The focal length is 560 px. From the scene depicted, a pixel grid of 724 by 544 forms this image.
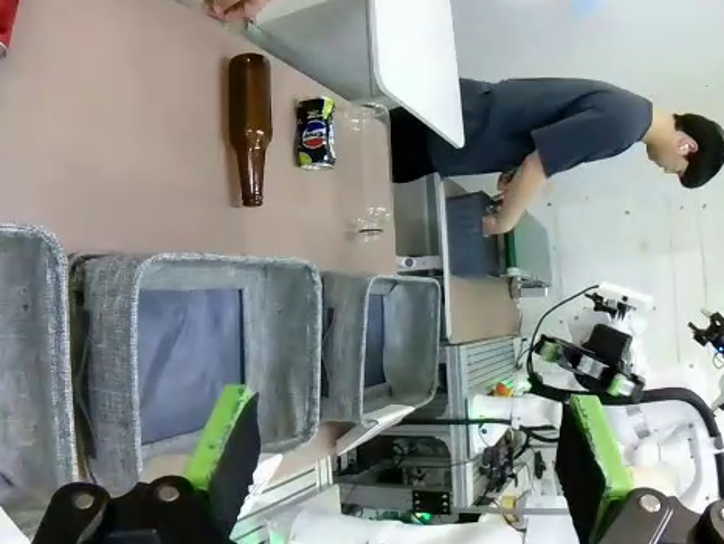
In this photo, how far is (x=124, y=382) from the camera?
0.421 m

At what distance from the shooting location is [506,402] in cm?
204.5

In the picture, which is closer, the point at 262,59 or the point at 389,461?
the point at 262,59

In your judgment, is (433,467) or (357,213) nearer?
(357,213)

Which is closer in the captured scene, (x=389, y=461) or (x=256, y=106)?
(x=256, y=106)

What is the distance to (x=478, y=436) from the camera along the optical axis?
195.8 cm

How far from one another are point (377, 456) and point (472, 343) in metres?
0.658

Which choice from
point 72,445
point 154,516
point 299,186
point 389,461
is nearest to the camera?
point 154,516

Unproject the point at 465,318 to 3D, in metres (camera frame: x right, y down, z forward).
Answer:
(0.402, 0.181, 2.149)

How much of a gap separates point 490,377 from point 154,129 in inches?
77.79

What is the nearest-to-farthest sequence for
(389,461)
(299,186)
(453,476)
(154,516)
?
(154,516) → (299,186) → (453,476) → (389,461)

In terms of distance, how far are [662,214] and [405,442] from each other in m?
2.082

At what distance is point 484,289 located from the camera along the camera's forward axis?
7.868 feet

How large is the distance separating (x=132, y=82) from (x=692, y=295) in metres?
3.275

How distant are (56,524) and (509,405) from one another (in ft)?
6.981

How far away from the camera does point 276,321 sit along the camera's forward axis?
68.3cm

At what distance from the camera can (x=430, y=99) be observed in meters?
1.460

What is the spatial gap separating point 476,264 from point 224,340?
1.753m

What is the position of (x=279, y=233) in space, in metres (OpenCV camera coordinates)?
(-0.114, -0.054, 0.775)

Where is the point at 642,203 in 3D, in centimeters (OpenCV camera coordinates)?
(168.9, -40.8, 308.5)

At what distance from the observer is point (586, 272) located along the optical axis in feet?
10.795

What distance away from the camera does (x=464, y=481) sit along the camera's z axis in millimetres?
1925

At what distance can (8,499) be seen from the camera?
36.9 centimetres
